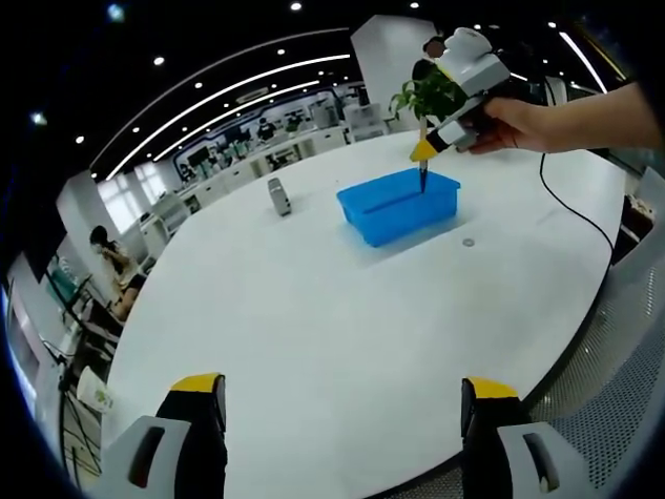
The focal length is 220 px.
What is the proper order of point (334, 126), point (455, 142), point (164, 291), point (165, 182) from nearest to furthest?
point (455, 142) < point (164, 291) < point (334, 126) < point (165, 182)

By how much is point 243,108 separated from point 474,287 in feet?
19.587

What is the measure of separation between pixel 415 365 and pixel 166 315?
431 mm

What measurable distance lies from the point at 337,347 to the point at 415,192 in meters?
0.320

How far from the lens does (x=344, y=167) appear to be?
2.251ft

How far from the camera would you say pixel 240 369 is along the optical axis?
7.86 inches

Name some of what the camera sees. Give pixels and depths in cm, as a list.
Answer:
- blue container [401,208]: 27.6 cm
- tweezers [422,180]: 29.3 cm
- desk [313,334]: 21.4 cm

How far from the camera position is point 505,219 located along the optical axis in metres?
0.266

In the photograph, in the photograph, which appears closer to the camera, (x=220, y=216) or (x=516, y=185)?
(x=516, y=185)

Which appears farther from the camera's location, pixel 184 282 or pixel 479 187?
pixel 184 282

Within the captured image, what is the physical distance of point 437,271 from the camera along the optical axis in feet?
0.758

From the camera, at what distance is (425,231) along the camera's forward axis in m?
0.296

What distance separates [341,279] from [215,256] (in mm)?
326

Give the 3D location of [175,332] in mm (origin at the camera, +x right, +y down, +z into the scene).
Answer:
(-263, 128, 281)

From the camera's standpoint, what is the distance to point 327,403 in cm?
15.0

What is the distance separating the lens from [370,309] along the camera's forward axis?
0.720ft

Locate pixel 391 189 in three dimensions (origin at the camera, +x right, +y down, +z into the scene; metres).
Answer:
(0.104, -0.109, 0.379)

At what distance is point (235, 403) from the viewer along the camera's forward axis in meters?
0.166
